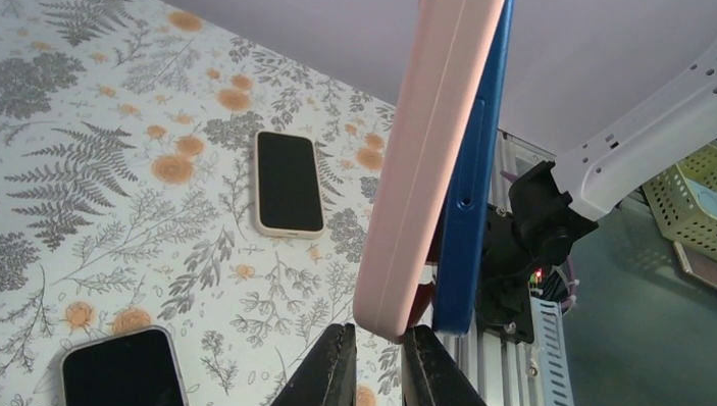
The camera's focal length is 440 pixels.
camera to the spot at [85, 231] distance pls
39.8 cm
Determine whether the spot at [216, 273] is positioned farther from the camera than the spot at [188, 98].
No
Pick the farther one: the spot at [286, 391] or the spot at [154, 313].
The spot at [154, 313]
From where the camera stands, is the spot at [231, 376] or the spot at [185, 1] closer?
The spot at [231, 376]
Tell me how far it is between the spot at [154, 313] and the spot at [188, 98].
28.3 cm
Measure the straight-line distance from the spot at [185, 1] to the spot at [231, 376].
60.6 cm
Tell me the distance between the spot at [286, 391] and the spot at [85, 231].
40.6 cm
